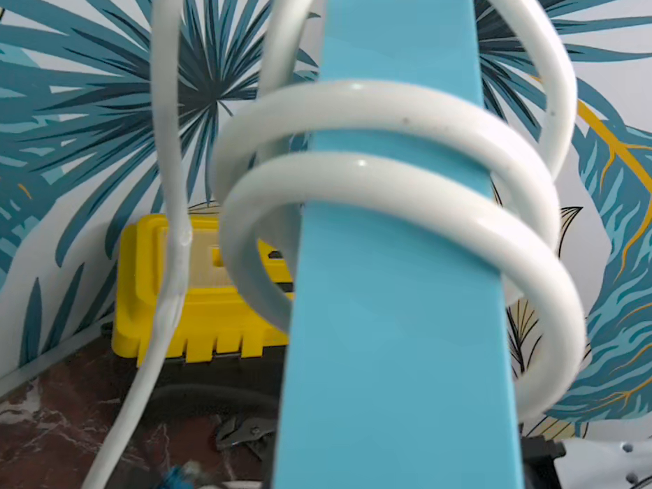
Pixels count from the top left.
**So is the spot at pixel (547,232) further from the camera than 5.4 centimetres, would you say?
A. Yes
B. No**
A

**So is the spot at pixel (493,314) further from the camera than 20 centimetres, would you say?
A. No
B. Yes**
A

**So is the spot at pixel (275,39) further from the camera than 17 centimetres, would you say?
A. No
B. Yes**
A

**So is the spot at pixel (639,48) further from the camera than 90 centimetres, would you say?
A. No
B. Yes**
A

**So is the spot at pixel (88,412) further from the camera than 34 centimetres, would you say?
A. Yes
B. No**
A

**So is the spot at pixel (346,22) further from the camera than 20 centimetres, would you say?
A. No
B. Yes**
A

